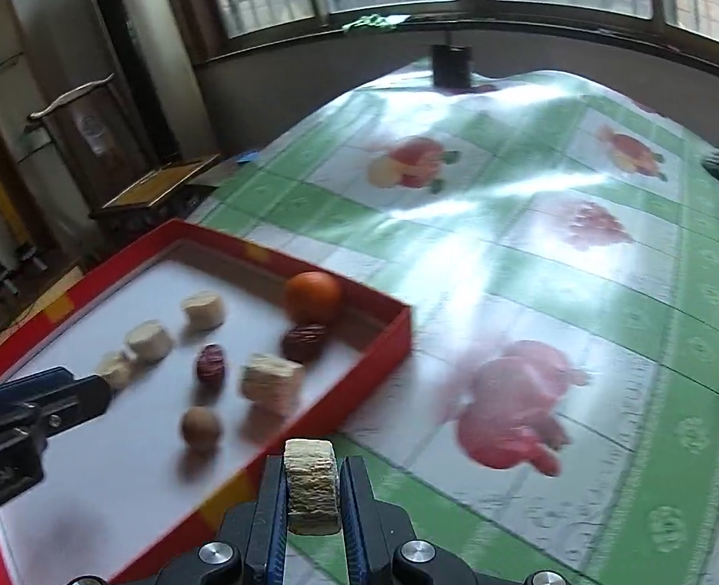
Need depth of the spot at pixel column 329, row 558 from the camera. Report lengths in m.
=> Maybe 0.152 m.
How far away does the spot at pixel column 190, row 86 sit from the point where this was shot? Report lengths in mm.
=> The depth is 1730 mm.
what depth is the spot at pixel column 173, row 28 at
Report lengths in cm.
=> About 156.2 cm from the camera.
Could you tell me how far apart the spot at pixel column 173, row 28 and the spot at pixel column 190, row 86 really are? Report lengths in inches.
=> I get 12.3 in.
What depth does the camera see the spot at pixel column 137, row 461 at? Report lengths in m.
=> Approximately 0.191 m.
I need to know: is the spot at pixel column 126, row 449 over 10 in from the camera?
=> no
